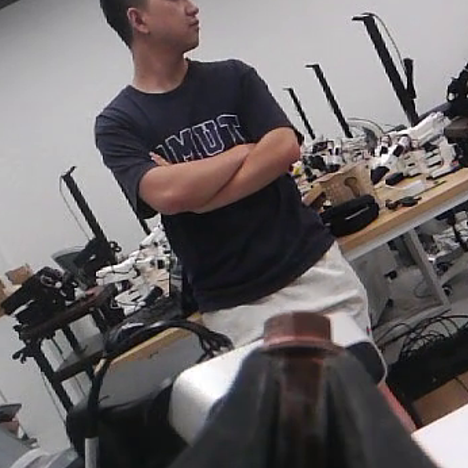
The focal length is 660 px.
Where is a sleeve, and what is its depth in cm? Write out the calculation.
Pixel: (122, 148)
Edges: (114, 174), (148, 151)
Apparent span = sqrt((148 - 114)^2 + (174 - 151)^2) = 41 px
Real span ≈ 8.5 cm
Depth = focal length * real span / apparent span = 660 * 8.5 / 41 = 136.8 cm
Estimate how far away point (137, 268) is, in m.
2.378
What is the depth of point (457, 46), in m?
4.168
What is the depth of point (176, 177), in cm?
135.5
